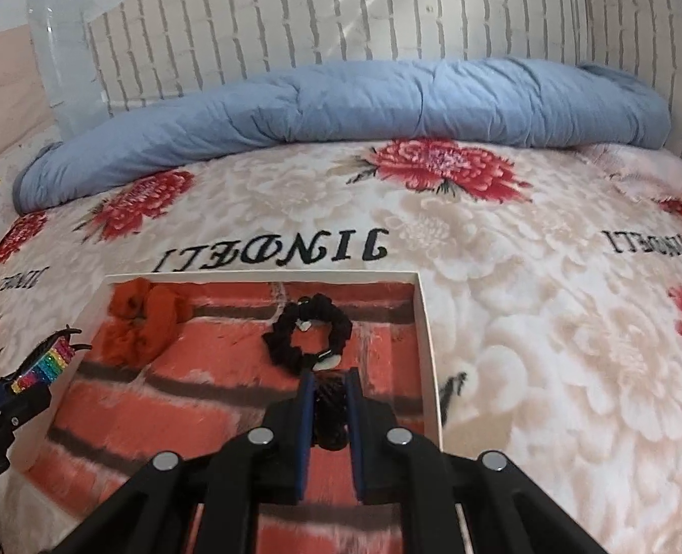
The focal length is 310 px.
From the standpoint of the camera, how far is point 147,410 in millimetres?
196

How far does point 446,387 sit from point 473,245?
0.530ft

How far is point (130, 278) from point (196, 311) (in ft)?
0.31

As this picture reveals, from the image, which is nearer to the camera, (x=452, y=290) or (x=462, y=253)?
(x=452, y=290)

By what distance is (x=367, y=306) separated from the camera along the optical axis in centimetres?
26.5

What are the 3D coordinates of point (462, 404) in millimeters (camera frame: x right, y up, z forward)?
(86, -88, 194)

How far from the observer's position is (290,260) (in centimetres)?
32.1

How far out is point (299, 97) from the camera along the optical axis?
0.56 metres

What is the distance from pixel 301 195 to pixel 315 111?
0.25 meters

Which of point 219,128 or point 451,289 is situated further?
point 219,128

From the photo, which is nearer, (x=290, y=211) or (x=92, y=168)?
(x=290, y=211)

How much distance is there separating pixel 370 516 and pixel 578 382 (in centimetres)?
18.3

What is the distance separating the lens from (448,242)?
1.041 ft

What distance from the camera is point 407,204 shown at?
0.38m

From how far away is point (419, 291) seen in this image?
239 millimetres

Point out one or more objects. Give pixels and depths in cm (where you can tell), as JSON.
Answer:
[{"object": "tray", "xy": [428, 348], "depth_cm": 19.7}, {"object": "small black hair tie", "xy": [330, 409]}, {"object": "white brick-pattern wall", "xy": [327, 29], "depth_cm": 75.1}]

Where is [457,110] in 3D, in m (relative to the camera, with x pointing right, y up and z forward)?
(0.232, 0.332, 0.524)

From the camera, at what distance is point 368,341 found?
9.42 inches
